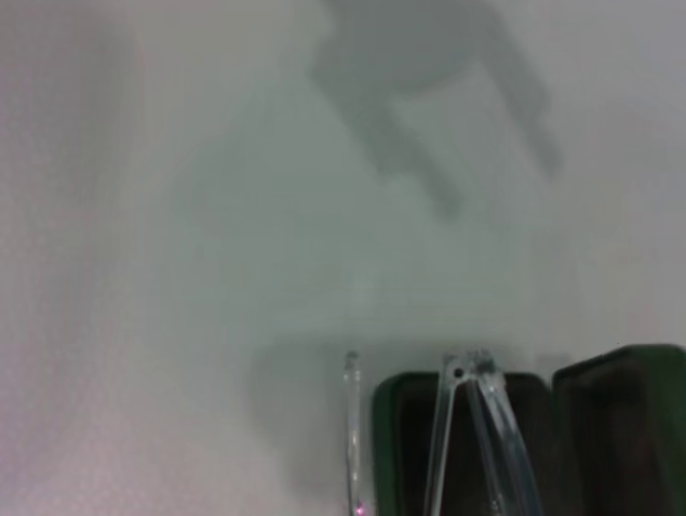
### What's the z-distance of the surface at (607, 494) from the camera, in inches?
Estimated at 7.8 in.

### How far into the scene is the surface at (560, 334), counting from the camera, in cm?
Looks like 25.9 cm.

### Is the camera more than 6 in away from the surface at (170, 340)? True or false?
true

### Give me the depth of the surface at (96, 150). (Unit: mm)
Depth: 204 mm.

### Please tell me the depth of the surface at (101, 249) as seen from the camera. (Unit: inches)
It's 7.7 in away.

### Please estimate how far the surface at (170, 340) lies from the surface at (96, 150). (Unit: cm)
6.3 cm or so.

